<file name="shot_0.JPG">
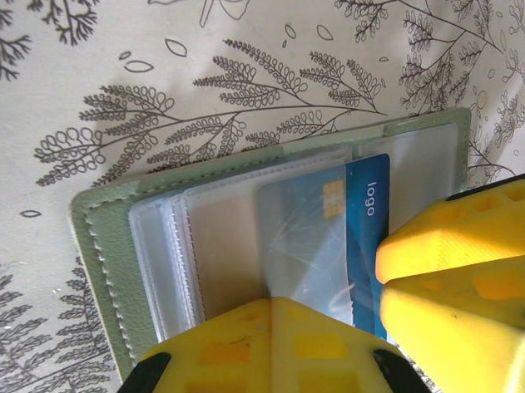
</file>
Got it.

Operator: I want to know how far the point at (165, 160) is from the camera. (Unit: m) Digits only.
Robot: 0.081
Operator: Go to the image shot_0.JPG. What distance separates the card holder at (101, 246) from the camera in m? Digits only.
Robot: 0.077
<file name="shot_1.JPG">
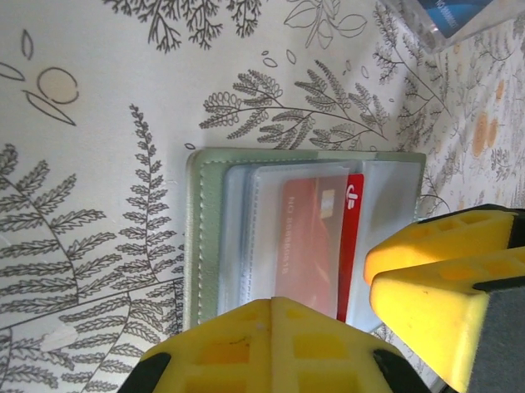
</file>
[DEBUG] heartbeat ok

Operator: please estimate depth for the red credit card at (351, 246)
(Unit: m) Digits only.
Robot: 0.145
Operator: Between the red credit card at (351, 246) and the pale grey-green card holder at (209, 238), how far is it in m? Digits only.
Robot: 0.076
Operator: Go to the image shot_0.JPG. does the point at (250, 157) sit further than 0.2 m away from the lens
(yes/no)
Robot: no
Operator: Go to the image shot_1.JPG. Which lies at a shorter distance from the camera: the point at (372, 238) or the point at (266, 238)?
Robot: point at (266, 238)
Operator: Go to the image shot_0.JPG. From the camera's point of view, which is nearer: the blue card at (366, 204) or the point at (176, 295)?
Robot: point at (176, 295)
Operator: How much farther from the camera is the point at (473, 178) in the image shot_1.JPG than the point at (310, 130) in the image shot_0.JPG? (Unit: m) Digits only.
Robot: 0.188
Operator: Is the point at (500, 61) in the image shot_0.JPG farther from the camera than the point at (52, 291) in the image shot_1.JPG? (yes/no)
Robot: yes
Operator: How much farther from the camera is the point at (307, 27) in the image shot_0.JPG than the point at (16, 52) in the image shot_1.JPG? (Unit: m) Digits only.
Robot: 0.034
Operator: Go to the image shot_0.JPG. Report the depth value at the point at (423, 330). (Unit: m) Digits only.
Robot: 0.082
